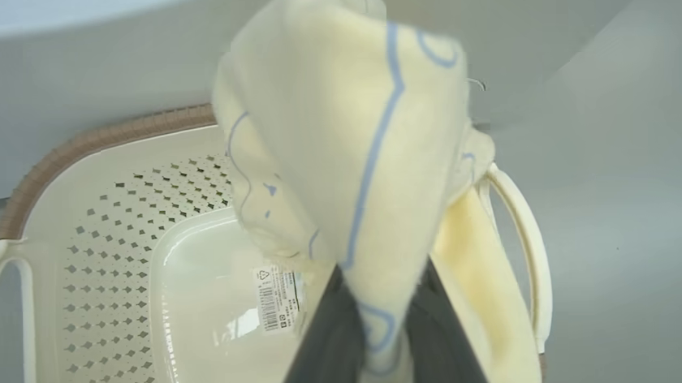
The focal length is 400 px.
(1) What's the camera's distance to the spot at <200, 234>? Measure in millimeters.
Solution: 372 mm
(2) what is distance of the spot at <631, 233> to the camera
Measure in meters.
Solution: 0.398 m
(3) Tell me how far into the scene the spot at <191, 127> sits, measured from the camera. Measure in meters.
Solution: 0.255 m
